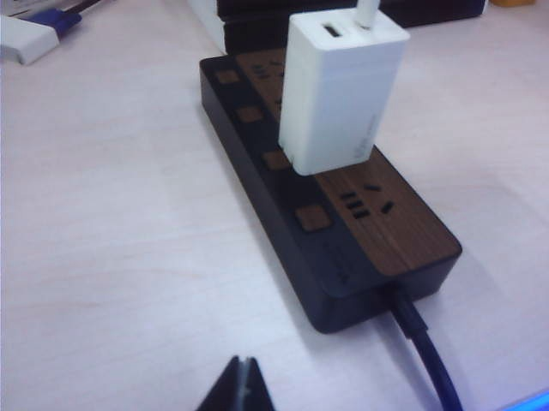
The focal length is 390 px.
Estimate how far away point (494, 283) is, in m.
0.202
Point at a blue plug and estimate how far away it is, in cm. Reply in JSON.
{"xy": [58, 20], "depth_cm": 33.1}
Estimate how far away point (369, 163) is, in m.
0.207
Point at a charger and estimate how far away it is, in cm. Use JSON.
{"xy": [339, 95], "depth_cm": 16.8}
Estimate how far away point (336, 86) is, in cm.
16.3
